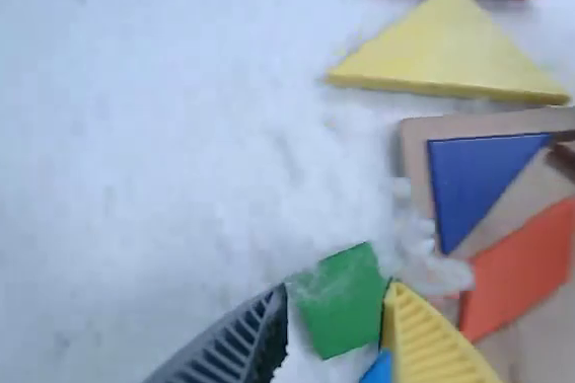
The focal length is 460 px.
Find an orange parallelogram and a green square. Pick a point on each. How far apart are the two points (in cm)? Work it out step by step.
Orange parallelogram: pixel (518, 269), depth ≈ 17.2 cm
Green square: pixel (341, 299), depth ≈ 16.9 cm
Gap in the image plane ≈ 6.7 cm
Depth gap = 17.2 - 16.9 = 0.3 cm
Straight-line distance = √(gap in the image plane² + depth gap²) = √(6.7² + 0.3²) = 6.7 cm
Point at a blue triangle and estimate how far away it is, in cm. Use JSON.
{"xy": [475, 177], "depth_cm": 17.3}
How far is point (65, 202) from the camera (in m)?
0.18
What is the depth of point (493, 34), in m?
0.18
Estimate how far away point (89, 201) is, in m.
0.18
